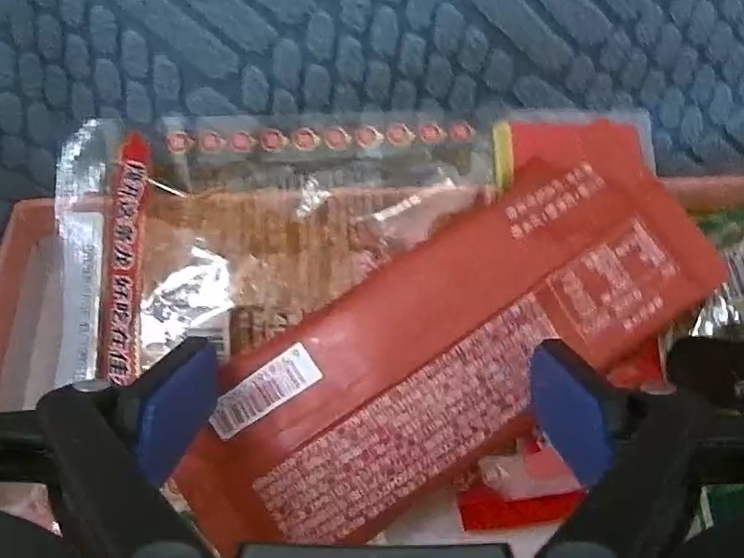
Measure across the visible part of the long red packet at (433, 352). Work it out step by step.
Real span: about 5.0 cm
Opposite edges: (378, 271), (496, 446)
Span in pixels = sqrt((496 - 378)^2 + (446 - 271)^2) = 211 px
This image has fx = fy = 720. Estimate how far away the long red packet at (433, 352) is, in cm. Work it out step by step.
Depth = focal length * real span / span in pixels = 720 * 5.0 / 211 = 17.1 cm
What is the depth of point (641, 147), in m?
0.20
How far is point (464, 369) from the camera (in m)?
0.16
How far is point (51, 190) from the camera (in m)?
0.20
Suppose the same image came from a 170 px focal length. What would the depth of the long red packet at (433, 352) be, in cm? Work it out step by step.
Depth = focal length * real span / span in pixels = 170 * 5.0 / 211 = 4.0 cm
